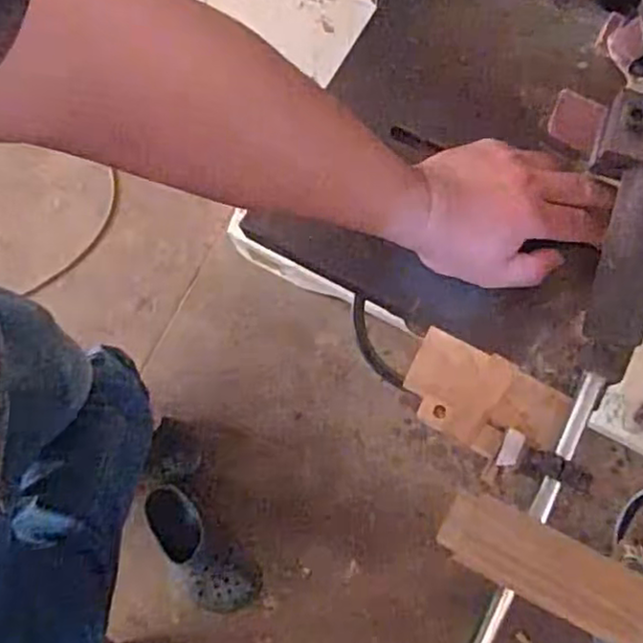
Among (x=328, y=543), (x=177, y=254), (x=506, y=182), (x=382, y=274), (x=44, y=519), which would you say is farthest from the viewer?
(x=177, y=254)

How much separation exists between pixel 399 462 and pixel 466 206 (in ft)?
3.001

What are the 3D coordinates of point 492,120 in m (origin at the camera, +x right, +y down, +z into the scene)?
(0.142, -0.167, 0.522)

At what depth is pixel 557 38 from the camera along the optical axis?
0.529 m

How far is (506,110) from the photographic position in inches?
20.46

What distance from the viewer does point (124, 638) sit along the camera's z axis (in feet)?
4.138

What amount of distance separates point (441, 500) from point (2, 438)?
0.849 meters

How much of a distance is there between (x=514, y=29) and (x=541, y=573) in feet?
1.388

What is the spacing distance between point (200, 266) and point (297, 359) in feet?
0.926

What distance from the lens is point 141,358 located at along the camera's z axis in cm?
141.8

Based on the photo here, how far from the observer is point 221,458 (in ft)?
4.404

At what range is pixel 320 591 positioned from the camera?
1.262m

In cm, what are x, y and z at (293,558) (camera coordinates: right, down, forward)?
(-4.2, 42.2, 128.1)

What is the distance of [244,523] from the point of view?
1311 millimetres

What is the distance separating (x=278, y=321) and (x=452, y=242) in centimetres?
95.2

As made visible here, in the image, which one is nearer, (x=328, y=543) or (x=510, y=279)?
(x=510, y=279)

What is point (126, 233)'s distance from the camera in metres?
1.427

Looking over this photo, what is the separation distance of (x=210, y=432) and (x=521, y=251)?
98.9cm

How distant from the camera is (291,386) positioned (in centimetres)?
136.2

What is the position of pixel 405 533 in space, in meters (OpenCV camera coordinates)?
(0.163, 0.386, 1.274)

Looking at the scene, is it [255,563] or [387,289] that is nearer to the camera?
[387,289]

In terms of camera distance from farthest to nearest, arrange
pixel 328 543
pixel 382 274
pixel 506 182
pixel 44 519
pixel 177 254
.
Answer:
pixel 177 254
pixel 328 543
pixel 44 519
pixel 382 274
pixel 506 182

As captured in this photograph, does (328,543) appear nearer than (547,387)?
No
